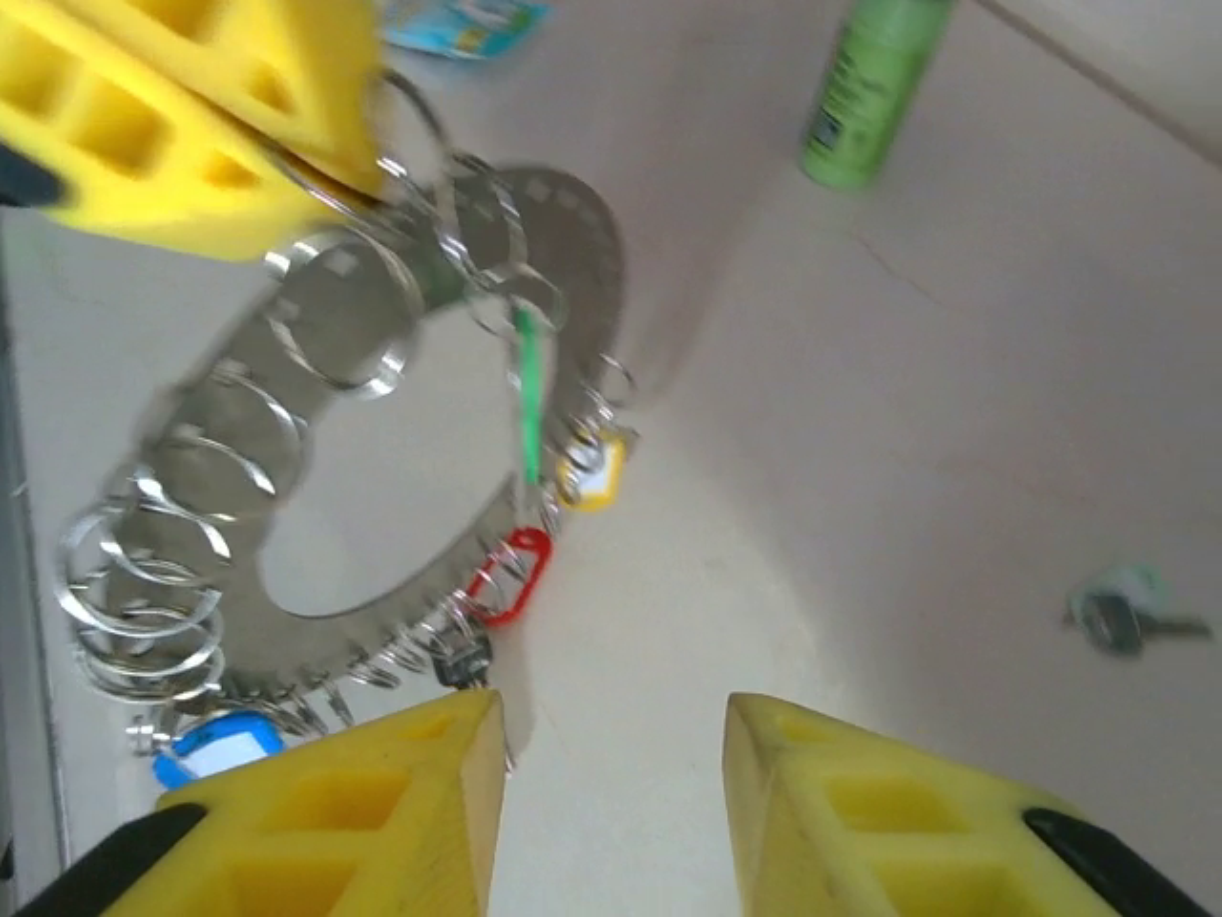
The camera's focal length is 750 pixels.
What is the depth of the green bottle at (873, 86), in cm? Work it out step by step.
True size ≈ 4.8 cm
Opposite edges: (830, 67), (912, 103)
Apparent size = sqrt((912 - 830)^2 + (103 - 67)^2) = 90 px
Distance from the camera = focal length * true size / apparent size = 750 * 4.8 / 90 = 40.0 cm
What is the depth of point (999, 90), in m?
0.535
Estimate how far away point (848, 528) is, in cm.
30.8
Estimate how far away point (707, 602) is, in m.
0.284
